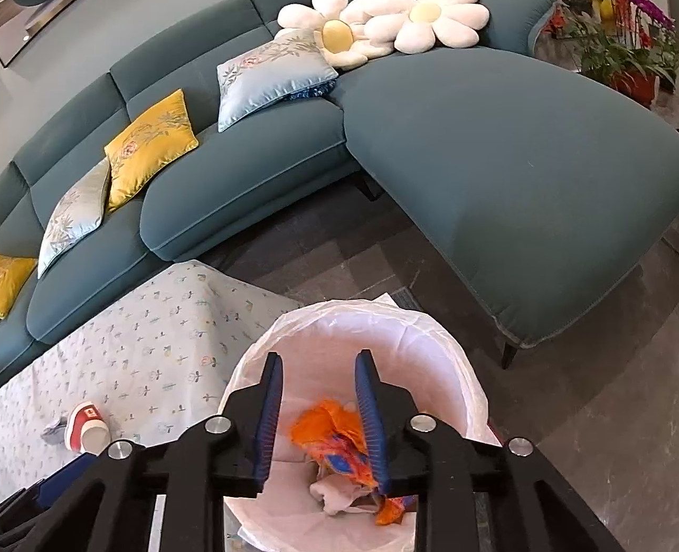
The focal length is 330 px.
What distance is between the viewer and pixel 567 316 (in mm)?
383

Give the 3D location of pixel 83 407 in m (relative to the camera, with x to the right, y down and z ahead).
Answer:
(-0.378, 0.196, 0.346)

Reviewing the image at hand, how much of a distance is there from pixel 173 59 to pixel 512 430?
175.5 cm

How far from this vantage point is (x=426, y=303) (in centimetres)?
84.7

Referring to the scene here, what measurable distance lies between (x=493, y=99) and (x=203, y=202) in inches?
32.19

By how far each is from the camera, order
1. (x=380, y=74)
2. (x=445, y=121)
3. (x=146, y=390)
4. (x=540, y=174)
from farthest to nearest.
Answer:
1. (x=380, y=74)
2. (x=445, y=121)
3. (x=540, y=174)
4. (x=146, y=390)

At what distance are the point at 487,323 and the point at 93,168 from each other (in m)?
1.554

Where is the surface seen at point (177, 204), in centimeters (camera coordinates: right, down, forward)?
(-47.5, -21.5, 86.4)

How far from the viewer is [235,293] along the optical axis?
0.528m

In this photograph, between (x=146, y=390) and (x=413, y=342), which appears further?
(x=146, y=390)

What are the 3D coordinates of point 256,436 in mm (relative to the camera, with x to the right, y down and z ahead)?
(-22, 43, 78)

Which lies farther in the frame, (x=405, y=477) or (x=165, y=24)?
(x=165, y=24)

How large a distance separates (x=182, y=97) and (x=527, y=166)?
1246 millimetres

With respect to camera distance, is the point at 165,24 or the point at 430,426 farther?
the point at 165,24

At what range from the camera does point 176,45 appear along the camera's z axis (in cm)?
103.7

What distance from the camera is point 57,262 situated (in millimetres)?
905

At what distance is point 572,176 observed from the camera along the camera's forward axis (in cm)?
43.1

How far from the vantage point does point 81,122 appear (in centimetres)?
104.2

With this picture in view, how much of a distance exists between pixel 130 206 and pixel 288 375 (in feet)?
3.121

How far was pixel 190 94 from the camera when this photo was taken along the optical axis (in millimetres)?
1111

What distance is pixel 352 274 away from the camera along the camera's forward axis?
3.246ft

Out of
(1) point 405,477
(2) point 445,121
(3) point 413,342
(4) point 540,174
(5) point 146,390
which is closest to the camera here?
(1) point 405,477
